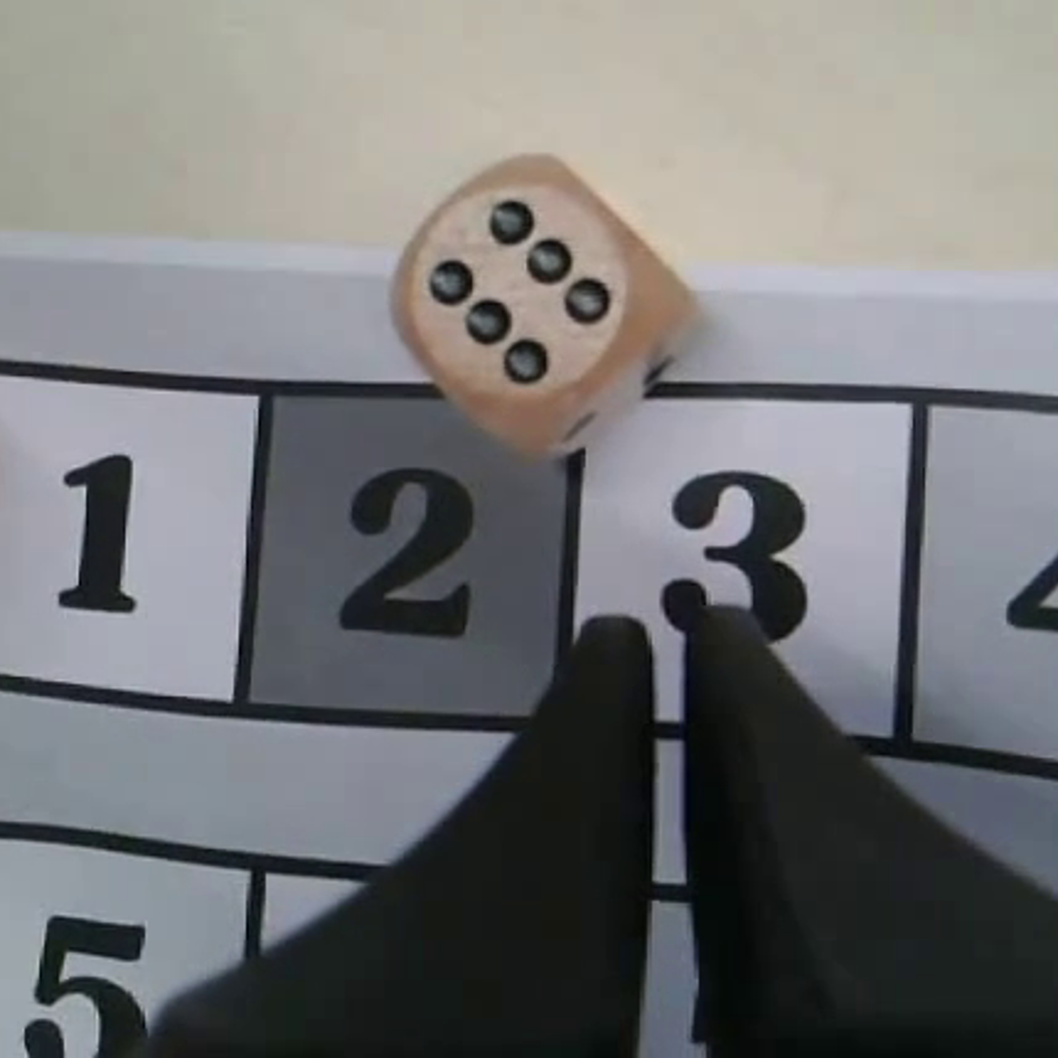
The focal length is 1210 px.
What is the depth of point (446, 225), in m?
0.14
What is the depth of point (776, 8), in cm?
16.6
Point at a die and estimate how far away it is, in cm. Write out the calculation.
Position in the image: (540, 313)
Endpoints: (447, 395), (621, 221)
Span in the image = sqrt((621 - 447)^2 + (395 - 221)^2) = 246 px
Physical span ≈ 2.8 cm
Distance = focal length * physical span / span in the image = 1210 * 2.8 / 246 = 13.8 cm
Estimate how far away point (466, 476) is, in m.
0.17
